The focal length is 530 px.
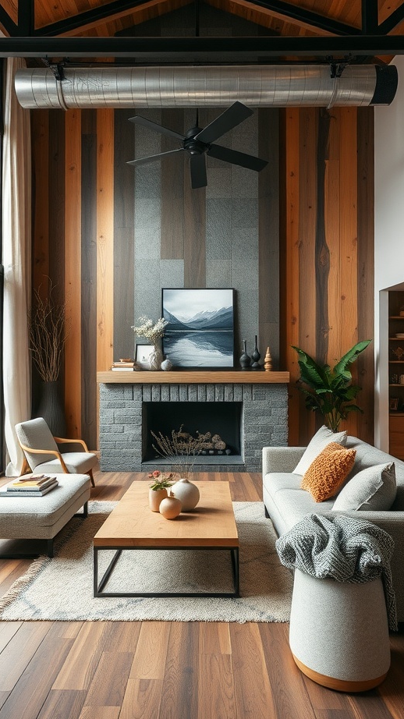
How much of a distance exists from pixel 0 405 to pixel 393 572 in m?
4.59

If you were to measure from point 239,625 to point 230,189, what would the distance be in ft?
17.0

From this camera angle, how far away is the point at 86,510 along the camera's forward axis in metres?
4.20

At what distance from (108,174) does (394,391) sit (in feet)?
15.0

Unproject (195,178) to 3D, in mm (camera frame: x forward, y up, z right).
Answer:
(4608, 1562, -58)

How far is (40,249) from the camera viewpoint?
6.66 meters

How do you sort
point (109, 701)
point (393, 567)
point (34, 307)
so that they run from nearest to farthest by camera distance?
point (109, 701), point (393, 567), point (34, 307)

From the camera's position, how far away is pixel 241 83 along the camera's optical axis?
5.08 meters

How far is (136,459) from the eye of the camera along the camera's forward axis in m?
5.99

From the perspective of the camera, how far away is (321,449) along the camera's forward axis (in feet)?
12.3

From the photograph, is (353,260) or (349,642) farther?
(353,260)

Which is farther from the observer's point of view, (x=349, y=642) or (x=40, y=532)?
(x=40, y=532)

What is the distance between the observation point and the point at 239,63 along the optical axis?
19.0ft

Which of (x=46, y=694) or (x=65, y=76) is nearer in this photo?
(x=46, y=694)

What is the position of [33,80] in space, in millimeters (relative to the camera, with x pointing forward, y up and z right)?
(5030, 2616, -1586)

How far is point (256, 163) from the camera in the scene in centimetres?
434

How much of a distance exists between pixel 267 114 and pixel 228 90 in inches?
60.7

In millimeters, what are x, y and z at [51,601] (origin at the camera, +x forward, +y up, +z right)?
(2723, -1267, -789)

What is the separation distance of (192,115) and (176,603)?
5.73 m

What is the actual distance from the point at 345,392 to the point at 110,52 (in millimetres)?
4610

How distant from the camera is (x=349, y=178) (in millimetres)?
6706

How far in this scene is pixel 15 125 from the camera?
5869 millimetres

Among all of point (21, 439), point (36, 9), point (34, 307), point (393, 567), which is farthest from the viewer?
point (34, 307)
